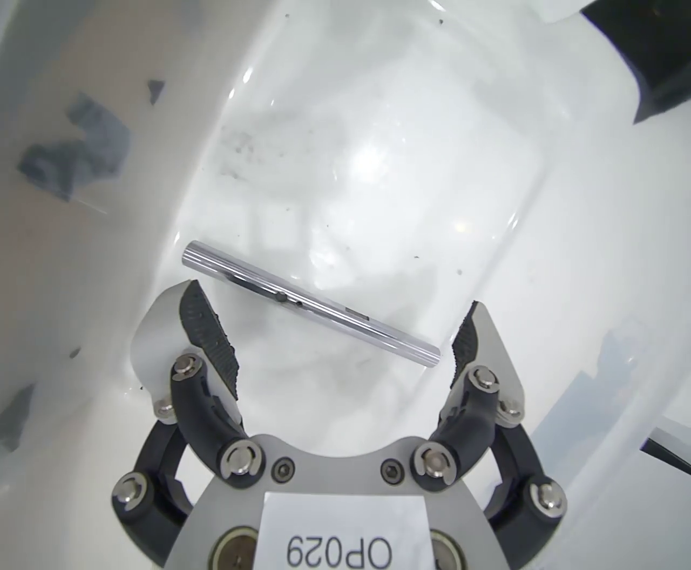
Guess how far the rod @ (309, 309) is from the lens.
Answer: Around 5.9 in.
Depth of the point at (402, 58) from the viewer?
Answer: Around 5.0 in.
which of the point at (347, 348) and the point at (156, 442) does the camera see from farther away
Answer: The point at (347, 348).
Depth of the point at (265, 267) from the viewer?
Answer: Around 5.5 in.
